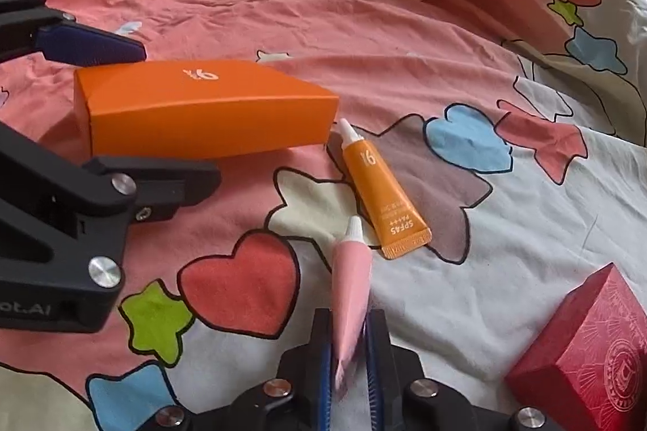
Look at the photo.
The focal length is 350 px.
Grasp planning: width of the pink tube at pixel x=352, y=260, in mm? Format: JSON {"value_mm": 12}
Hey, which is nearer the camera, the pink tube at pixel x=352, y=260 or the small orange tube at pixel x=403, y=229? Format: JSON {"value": "pink tube"}
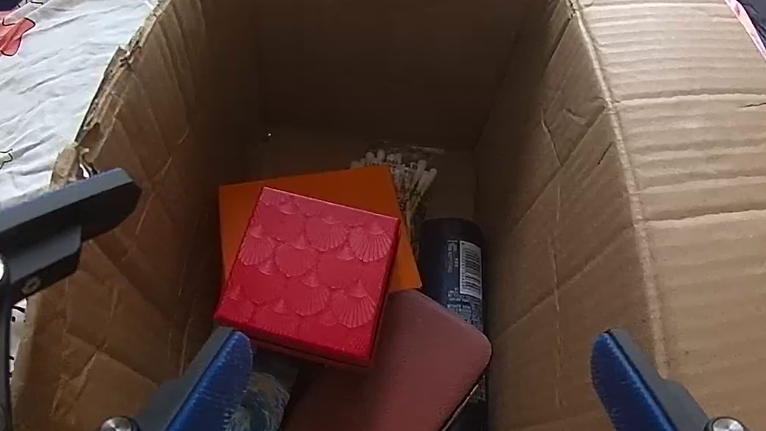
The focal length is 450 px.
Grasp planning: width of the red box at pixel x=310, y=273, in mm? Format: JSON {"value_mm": 65}
